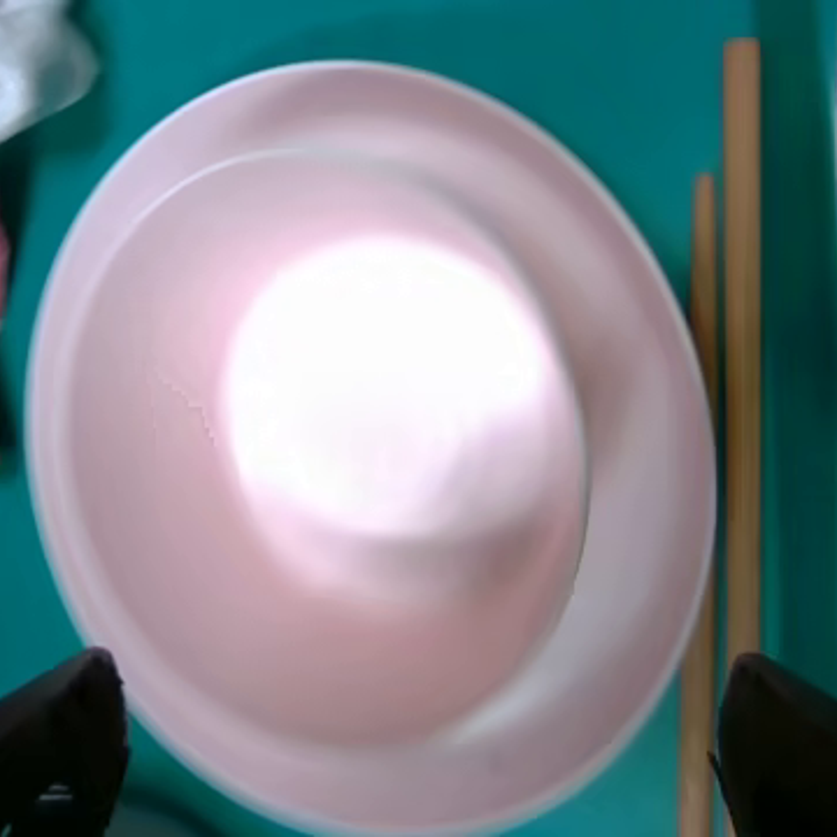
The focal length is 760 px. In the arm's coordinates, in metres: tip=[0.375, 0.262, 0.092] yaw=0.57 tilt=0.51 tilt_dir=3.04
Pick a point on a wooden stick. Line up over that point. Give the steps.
Wooden stick: pixel (696, 675)
Spot straight below the gripper: (563, 534)
Offset right in the image ≈ 0.029 m
Offset up in the image ≈ -0.031 m
Image right, in the arm's axes = (cos(yaw), sin(yaw)) = (cos(0.57), sin(0.57)) = (0.842, 0.540)
Image up, in the arm's axes = (-sin(yaw), cos(yaw)) = (-0.540, 0.842)
Move = offset right × image right + offset up × image up = 0.029 × (0.842, 0.540) + (-0.031) × (-0.540, 0.842) = (0.041, -0.010) m
New position = tip + move = (0.375, 0.262) + (0.041, -0.010) = (0.416, 0.252) m
Distance to move = √(0.041² + (-0.010)²) = 0.042 m
Lined up to begin with (within 0.02 m)? 0.042 ≥ 0.02, so no
